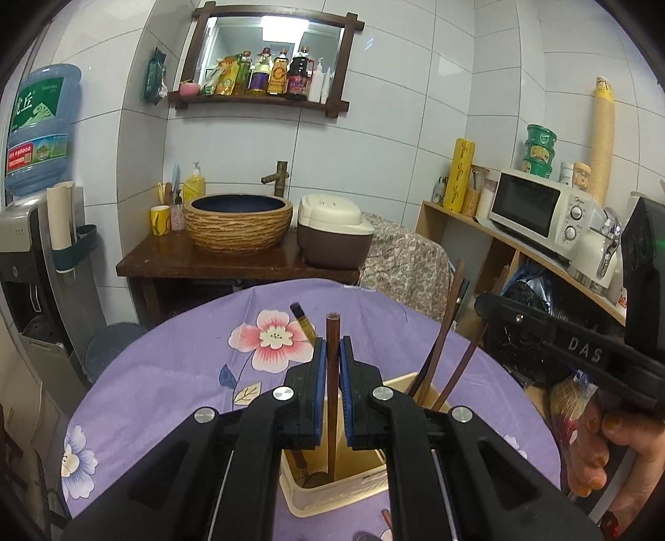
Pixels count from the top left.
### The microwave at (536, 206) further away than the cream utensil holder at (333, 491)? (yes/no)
Yes

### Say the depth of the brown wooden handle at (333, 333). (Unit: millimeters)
118 mm

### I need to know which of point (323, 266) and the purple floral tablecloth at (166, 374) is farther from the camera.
Point (323, 266)

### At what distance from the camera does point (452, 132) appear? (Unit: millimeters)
1110 mm

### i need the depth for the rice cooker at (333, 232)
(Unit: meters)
0.690 m

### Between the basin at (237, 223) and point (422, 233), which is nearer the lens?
The basin at (237, 223)

